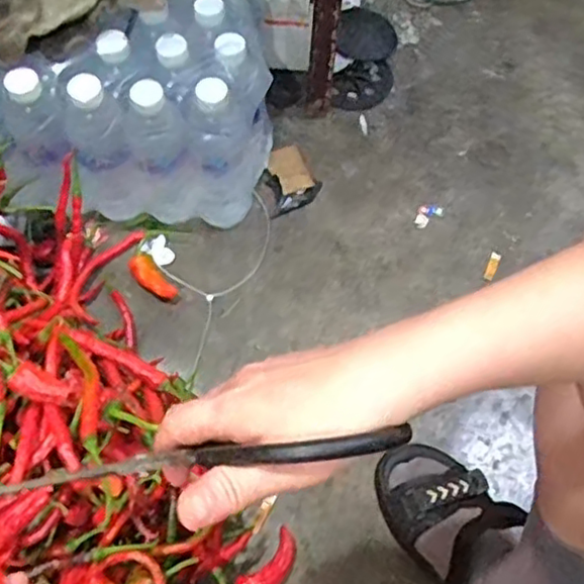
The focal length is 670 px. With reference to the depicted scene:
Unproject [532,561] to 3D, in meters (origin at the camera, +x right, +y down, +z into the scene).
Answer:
(0.186, 0.207, 0.534)

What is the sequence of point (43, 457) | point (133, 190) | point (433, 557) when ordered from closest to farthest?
point (43, 457) < point (433, 557) < point (133, 190)

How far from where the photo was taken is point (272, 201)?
0.838m

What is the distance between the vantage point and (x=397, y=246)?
83.1 cm

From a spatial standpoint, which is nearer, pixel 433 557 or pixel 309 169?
pixel 433 557

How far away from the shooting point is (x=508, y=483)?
0.723 meters

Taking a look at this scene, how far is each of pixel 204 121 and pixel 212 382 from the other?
28.5 cm

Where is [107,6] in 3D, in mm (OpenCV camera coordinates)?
(-186, -287, 665)

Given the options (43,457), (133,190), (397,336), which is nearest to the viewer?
(397,336)

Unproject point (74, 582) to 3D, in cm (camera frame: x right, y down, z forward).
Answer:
(-16.7, 22.1, 53.5)

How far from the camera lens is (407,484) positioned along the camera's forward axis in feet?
2.187

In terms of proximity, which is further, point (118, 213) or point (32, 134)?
point (118, 213)

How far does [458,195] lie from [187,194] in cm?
34.7

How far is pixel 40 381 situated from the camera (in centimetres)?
52.2

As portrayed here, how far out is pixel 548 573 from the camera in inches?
20.73

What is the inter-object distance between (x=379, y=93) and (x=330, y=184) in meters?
0.166

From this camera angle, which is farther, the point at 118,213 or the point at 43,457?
the point at 118,213

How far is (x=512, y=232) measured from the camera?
0.848 meters

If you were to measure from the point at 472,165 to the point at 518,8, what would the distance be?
0.292m

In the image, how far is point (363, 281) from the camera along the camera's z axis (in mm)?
815

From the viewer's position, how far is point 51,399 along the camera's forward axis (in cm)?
52.5

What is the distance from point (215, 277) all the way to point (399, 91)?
375mm

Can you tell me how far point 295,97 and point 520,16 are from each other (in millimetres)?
376
